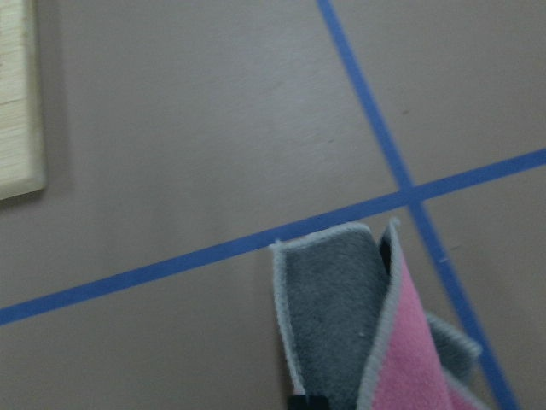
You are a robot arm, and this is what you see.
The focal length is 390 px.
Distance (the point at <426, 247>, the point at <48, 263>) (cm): 23.3
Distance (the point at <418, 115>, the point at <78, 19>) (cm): 27.2
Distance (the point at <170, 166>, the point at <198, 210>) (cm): 3.8
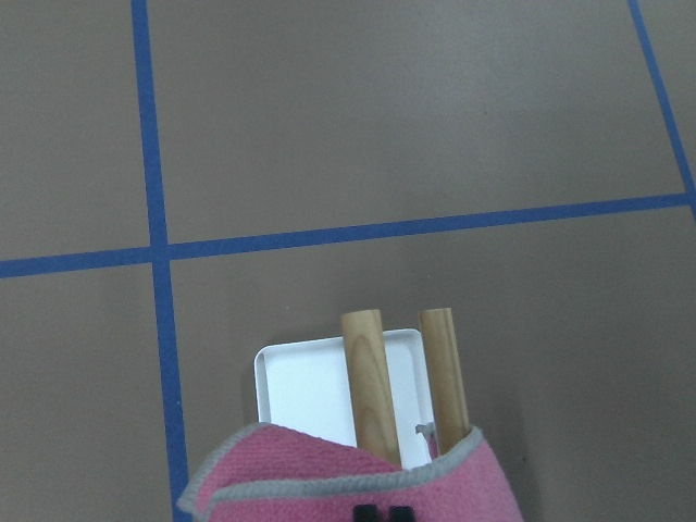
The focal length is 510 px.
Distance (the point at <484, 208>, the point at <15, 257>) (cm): 29.7
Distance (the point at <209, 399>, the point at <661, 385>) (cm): 30.6
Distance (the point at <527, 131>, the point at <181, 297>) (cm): 27.5
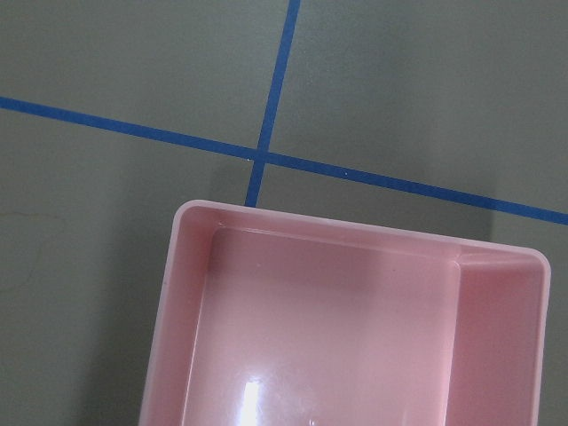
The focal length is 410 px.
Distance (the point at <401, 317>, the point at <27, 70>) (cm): 40.0
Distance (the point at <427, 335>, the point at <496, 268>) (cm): 8.5
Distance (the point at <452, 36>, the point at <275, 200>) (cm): 22.7
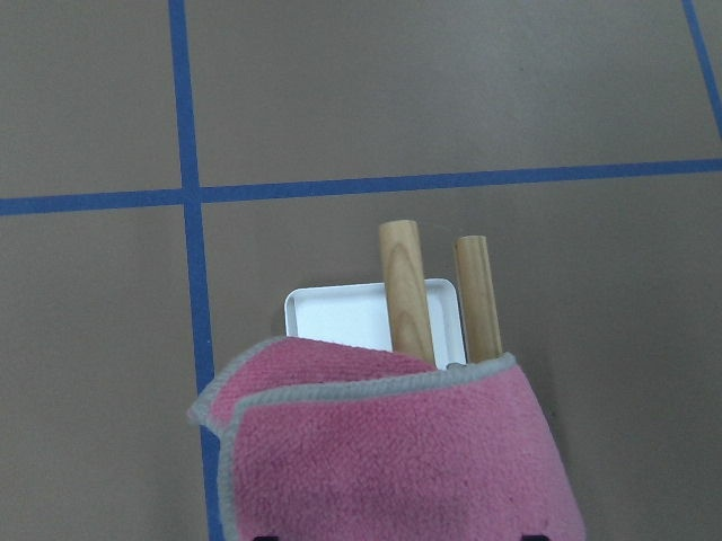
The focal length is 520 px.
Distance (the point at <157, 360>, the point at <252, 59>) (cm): 19.9
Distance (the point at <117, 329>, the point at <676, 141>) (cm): 40.7
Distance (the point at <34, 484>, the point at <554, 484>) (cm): 25.6
